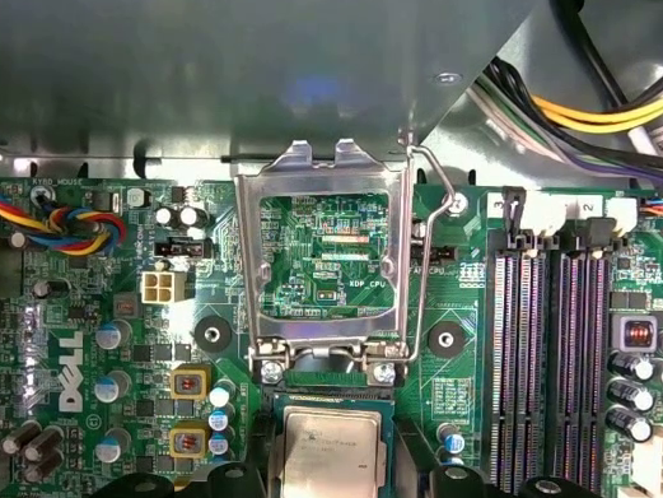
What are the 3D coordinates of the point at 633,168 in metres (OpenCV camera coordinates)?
(0.093, -0.025, 0.160)

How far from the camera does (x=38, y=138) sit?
0.476 feet

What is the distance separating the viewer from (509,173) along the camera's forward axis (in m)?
0.18

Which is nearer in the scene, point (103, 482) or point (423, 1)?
point (423, 1)

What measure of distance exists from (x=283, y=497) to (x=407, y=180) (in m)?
0.10

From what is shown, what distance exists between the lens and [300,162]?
0.440 feet

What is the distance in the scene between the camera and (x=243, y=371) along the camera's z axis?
16.2cm

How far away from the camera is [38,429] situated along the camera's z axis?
0.16m

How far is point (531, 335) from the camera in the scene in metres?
0.16

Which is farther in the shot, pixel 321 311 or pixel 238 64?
pixel 321 311

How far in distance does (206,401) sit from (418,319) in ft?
0.24

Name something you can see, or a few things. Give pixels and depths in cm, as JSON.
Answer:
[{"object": "cpu", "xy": [330, 460], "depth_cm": 15.3}]

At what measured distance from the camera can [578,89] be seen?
0.584ft

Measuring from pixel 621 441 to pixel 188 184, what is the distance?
0.541 ft

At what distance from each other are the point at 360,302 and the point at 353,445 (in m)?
0.04

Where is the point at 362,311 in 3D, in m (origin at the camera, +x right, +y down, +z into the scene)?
(0.010, 0.020, 0.163)

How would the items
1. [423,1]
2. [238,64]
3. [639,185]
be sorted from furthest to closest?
[639,185]
[238,64]
[423,1]

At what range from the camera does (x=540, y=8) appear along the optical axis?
17.8 cm
